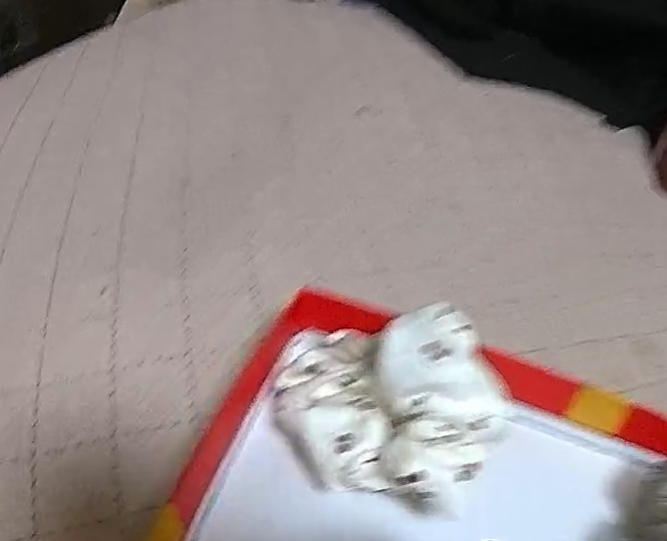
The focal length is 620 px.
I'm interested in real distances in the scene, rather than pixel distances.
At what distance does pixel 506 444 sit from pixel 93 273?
0.22 meters

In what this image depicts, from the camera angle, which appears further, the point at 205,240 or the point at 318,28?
the point at 318,28

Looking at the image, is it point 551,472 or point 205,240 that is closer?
point 551,472

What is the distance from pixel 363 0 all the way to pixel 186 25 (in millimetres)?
197

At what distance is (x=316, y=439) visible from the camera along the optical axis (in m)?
0.21

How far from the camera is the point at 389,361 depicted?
202 millimetres

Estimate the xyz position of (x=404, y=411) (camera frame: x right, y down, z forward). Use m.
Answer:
(0.024, 0.047, 0.201)

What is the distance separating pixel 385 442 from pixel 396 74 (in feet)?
1.29

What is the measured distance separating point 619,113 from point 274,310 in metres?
0.44

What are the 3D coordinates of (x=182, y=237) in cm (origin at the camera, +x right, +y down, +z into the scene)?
(-8.3, -2.1, 33.0)

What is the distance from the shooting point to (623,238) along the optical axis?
40.6cm

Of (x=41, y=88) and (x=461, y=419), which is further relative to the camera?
(x=41, y=88)

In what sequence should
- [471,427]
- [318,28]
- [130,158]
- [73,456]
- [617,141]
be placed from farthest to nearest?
[318,28] > [617,141] > [130,158] > [73,456] > [471,427]

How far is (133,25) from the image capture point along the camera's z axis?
0.58 metres

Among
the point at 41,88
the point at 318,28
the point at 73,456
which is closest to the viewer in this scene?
the point at 73,456

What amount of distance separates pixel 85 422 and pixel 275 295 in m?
0.11

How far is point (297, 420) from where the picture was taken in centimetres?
21.7

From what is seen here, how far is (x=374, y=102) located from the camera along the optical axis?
0.48 metres

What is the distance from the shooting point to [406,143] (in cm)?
43.7

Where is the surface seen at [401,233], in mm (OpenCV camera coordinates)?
(39, -22, 359)

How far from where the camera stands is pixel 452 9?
589 millimetres

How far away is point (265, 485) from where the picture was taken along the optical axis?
21.3 cm

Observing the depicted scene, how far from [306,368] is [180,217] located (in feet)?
0.50
